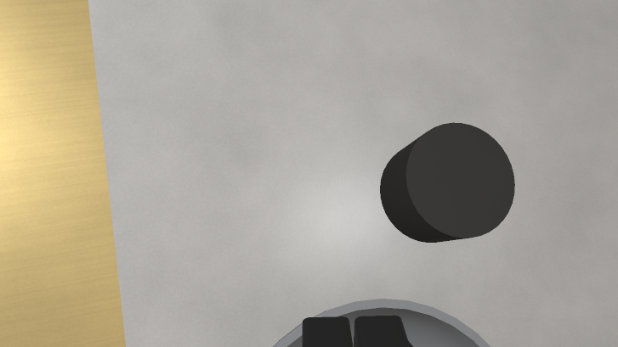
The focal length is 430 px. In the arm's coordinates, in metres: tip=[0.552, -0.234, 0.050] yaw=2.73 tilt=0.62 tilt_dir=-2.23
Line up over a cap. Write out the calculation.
Cap: pixel (448, 185)
Where the gripper would land if it went straight down: (296, 305)
Error right in the image ≈ 0.057 m
Error up in the image ≈ 0.045 m
Image right, in the arm's axes = (cos(yaw), sin(yaw)) = (cos(2.73), sin(2.73)) = (-0.916, 0.400)
Image up, in the arm's axes = (-sin(yaw), cos(yaw)) = (-0.400, -0.916)
Move = error right × image right + error up × image up = 0.057 × (-0.916, 0.400) + 0.045 × (-0.400, -0.916) = (-0.070, -0.018) m
Target = tip + move = (0.552, -0.234) + (-0.070, -0.018) = (0.482, -0.252) m
Distance to move = √((-0.070)² + (-0.018)²) = 0.072 m
Lined up before moving (within 0.02 m)? 0.072 ≥ 0.02, so no
